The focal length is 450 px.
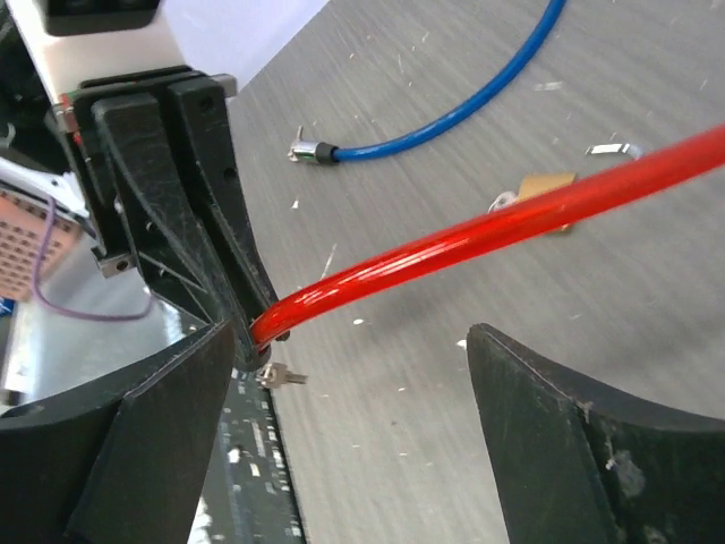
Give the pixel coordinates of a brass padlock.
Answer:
(544, 187)

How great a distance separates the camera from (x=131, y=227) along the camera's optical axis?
8.18 inches

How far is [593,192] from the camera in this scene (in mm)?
133

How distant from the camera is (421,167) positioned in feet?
1.441

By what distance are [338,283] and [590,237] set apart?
240mm

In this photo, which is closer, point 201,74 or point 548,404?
point 548,404

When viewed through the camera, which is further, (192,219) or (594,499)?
(192,219)

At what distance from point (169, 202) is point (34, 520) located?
0.149 metres

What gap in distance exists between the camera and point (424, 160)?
0.441 meters

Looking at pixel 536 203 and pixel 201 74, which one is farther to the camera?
pixel 201 74

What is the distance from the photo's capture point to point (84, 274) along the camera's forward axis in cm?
80.7

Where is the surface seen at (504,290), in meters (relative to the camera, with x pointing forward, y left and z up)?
(0.343, -0.114, -0.010)

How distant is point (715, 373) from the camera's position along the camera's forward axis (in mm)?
252

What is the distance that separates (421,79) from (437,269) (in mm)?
405

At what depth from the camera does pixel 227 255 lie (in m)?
0.205

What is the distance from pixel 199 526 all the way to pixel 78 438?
43.1 cm

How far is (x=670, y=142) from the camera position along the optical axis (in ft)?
1.029

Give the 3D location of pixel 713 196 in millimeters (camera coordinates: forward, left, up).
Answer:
(286, -232, 52)
